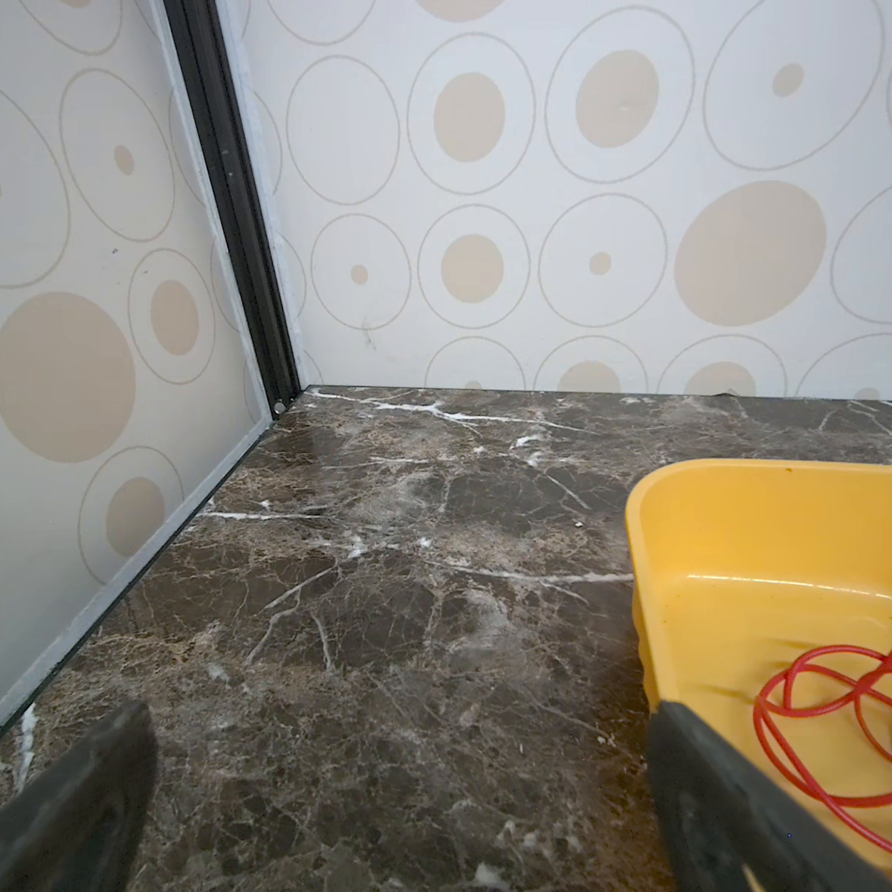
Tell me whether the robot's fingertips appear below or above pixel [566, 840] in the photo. Above
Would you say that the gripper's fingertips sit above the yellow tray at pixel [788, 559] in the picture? No
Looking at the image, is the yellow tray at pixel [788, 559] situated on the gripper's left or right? Right
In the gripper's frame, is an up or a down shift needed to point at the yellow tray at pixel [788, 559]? Down
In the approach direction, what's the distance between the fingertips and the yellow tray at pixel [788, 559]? 13.2 centimeters
